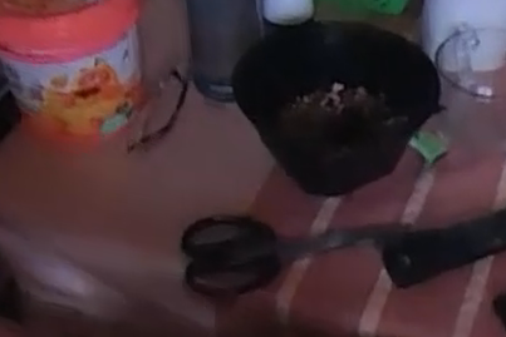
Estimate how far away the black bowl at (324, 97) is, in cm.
74.8
